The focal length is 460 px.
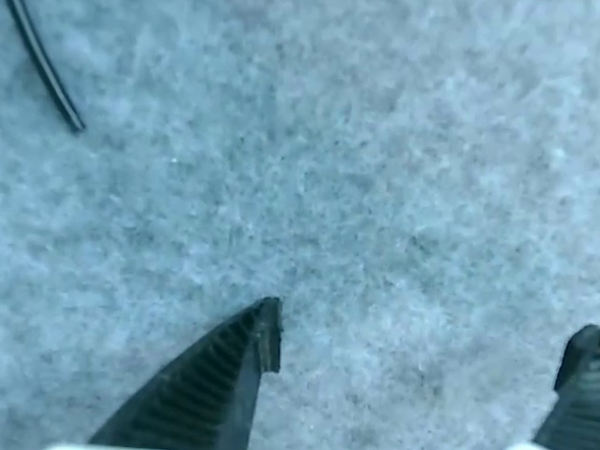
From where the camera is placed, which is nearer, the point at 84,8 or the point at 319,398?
the point at 84,8

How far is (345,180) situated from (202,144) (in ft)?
0.115

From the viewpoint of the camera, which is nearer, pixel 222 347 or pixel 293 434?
pixel 222 347

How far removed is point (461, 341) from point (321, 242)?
4.7cm

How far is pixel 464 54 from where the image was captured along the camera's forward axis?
4.16 inches

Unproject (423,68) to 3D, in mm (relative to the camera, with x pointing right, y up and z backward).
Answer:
(29, 36, -106)

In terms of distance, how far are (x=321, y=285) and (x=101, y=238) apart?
0.055 m

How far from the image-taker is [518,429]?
0.129m

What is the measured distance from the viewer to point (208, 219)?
0.113 metres

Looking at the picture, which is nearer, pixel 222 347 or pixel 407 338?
pixel 222 347

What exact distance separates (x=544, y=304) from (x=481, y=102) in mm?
57

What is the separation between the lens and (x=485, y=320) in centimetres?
12.1

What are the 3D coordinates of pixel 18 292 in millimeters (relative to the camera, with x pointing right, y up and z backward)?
(-69, -17, -116)

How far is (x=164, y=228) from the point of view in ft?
0.372

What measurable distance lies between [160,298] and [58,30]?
0.065m

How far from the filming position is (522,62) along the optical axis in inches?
4.19

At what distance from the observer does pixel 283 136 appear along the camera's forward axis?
10.9 centimetres

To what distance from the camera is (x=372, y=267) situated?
117 millimetres

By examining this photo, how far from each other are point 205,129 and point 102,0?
3.5 cm

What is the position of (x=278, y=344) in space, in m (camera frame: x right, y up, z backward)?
(-0.006, -0.031, -0.118)

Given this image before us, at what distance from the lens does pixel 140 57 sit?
0.344 feet
